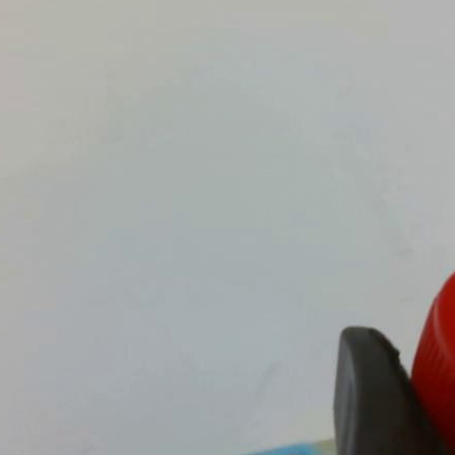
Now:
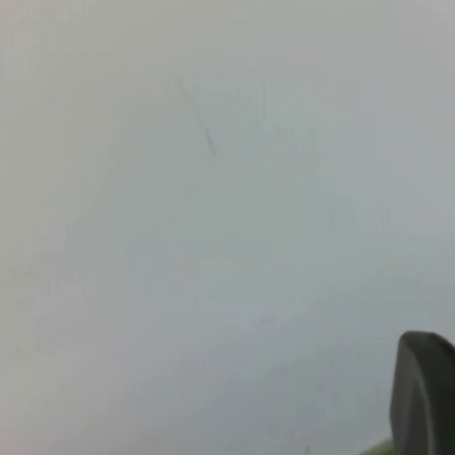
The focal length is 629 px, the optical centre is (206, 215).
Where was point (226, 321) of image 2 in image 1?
[54, 300]
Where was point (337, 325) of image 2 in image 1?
[148, 345]
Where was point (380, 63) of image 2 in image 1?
[241, 130]
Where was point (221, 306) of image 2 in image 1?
[54, 283]
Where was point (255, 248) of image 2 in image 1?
[101, 241]
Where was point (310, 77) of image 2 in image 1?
[187, 116]
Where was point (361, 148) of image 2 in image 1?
[210, 192]
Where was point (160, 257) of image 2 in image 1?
[17, 214]
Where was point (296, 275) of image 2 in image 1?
[128, 281]
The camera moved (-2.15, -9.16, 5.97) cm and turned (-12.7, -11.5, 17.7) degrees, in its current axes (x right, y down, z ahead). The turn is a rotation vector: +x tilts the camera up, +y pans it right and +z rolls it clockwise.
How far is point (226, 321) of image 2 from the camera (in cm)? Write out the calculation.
Same point in image 1: (54, 300)
Lens distortion: small
Corrected for the turn = (54, 300) rotated by (12.7, 11.5, -17.7) degrees = (193, 183)
Shift in y = 183 - 321 = -138 px
Pixels from centre = 183 - 215 = -32 px
Depth = (focal length * move down - pixels from centre * move ahead) / shift = (629 * (-9.16) - (-32) * 5.97) / (-138) = (-5761.64 - (-191.04)) / (-138) = -5570.6 / (-138) = 40.4 cm
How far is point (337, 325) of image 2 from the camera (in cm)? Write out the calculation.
Same point in image 1: (148, 345)
Lens distortion: small
Corrected for the turn = (148, 345) rotated by (12.7, 11.5, -17.7) degrees = (294, 198)
Shift in y = 198 - 325 = -127 px
Pixels from centre = 198 - 215 = -17 px
Depth = (focal length * move down - pixels from centre * move ahead) / shift = (629 * (-9.16) - (-17) * 5.97) / (-127) = (-5761.64 - (-101.49)) / (-127) = -5660.15 / (-127) = 44.6 cm
